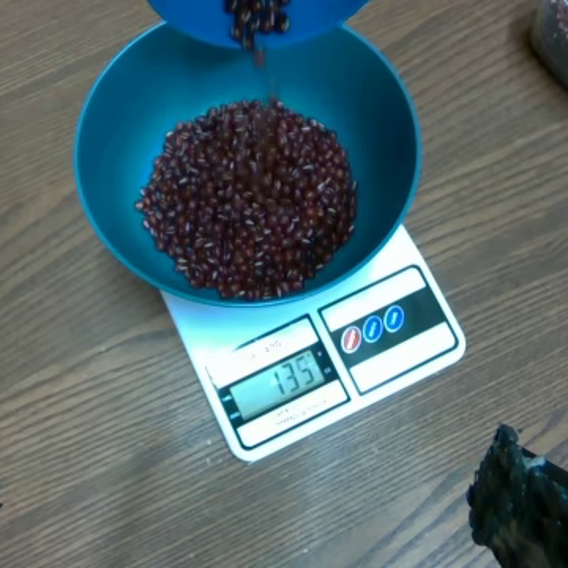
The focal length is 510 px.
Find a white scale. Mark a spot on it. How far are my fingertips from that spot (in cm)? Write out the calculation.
Where the fingertips would meet: at (238, 466), depth ≈ 9.5 cm
White scale: at (298, 362), depth ≈ 29.8 cm
Ahead = object depth − fingertip depth = 29.8 − 9.5 = 20.3 cm
Right of the fingertips ≈ 3.3 cm
Down from the fingertips ≈ 1.1 cm
Straight-line distance = √(ahead² + right² + down²) = √(20.3² + 3.3² + 1.1²) = 20.6 cm
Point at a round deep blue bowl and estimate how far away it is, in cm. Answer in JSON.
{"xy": [172, 76], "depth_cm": 29.3}
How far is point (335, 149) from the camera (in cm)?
30.5
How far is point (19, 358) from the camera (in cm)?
32.1
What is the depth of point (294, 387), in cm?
29.5
